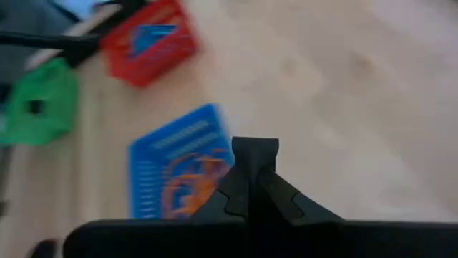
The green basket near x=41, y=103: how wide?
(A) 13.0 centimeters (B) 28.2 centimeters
A
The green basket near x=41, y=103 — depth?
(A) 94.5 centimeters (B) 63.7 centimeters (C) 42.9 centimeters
C
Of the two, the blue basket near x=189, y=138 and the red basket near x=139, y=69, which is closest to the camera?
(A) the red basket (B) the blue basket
B
